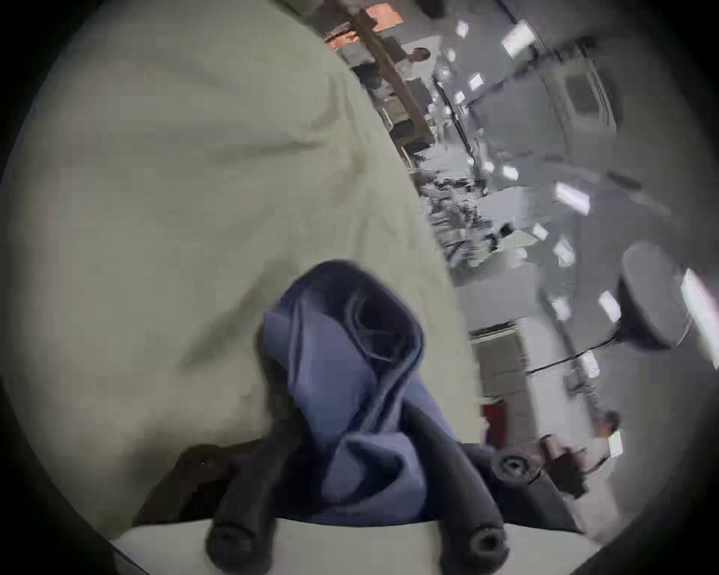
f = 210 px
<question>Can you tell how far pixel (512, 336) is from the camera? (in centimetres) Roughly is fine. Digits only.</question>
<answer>130</answer>
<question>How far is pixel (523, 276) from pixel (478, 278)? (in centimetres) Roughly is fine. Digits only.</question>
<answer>77</answer>
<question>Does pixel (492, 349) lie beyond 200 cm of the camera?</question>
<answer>no</answer>
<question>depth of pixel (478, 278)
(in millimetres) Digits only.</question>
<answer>3162</answer>
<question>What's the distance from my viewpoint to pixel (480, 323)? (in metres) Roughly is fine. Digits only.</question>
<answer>3.39</answer>
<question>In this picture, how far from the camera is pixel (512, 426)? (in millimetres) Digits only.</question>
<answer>812</answer>
